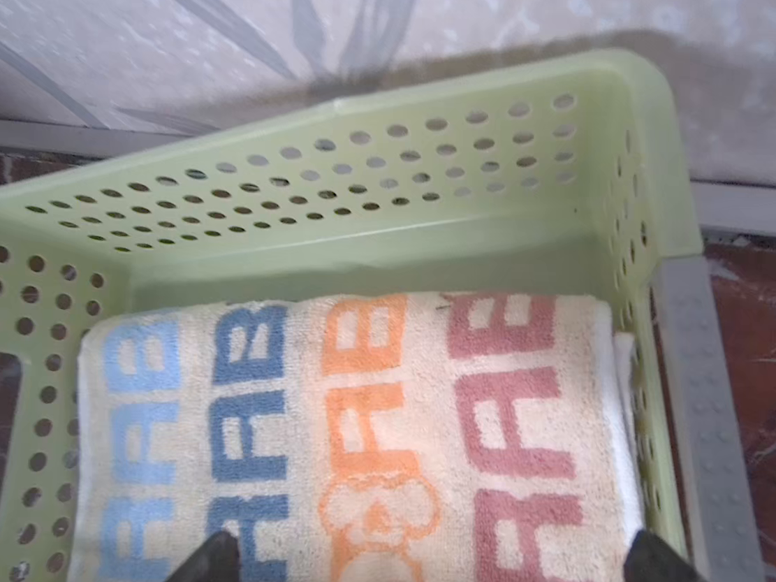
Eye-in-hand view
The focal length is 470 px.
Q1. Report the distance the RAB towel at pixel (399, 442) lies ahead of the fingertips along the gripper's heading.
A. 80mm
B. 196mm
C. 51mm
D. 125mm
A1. A

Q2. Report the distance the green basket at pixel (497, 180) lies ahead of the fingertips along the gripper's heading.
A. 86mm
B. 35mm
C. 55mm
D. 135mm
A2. D

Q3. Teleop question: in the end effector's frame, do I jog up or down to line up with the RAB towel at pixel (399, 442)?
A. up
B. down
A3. B

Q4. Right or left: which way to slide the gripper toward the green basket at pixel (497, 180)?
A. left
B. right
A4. B

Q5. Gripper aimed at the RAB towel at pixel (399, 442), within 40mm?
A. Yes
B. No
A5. B

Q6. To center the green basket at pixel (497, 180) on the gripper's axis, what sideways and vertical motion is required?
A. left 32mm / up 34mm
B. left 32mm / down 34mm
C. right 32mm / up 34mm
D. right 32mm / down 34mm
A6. C

